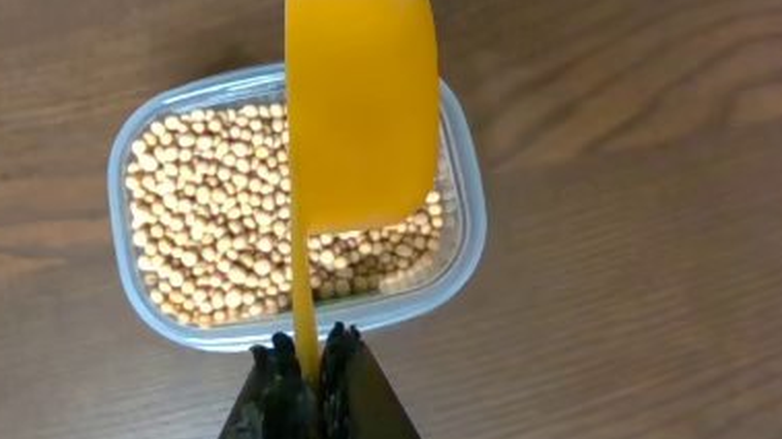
How do I get my jaws over to the scoop @ (x=360, y=93)? Need all three directions. A rough figure will do. Right: 10 mm, up: 37 mm, forward: 29 mm
Estimate the left/right move needed to align the gripper with the tub @ (x=469, y=240). A rough figure will do. Right: 72 mm
How far must you still advance to be level with the tub @ (x=469, y=240)? A rough figure will do. Around 171 mm
If I wanted my jaws lined up with the beans @ (x=219, y=215), how far would I slide sideways? A rough figure will do. Left: 35 mm
